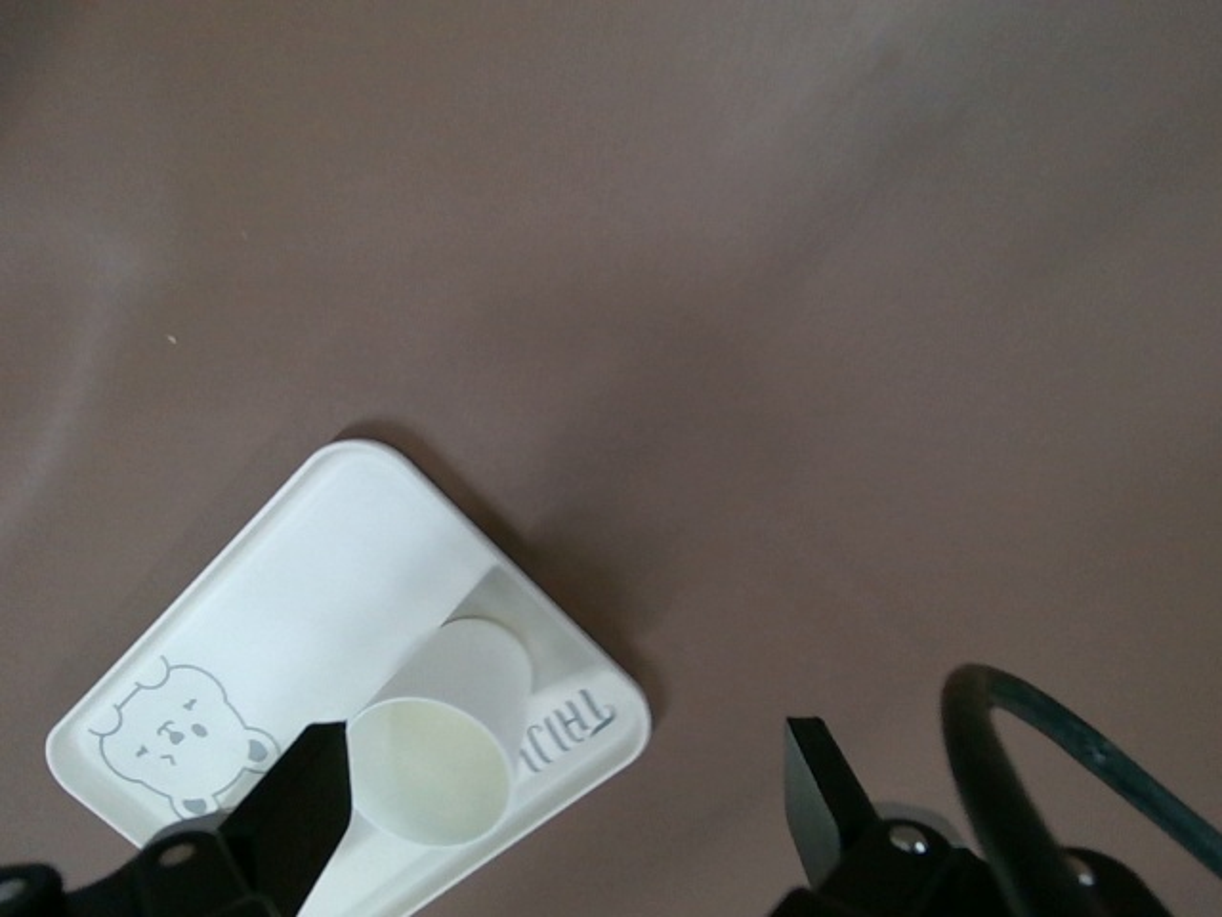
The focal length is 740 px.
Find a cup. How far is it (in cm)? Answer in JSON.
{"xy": [434, 740], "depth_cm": 32.1}
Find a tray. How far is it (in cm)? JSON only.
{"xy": [358, 558], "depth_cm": 36.9}
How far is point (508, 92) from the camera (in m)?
0.298
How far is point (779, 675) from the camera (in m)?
0.367
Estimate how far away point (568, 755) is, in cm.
39.3
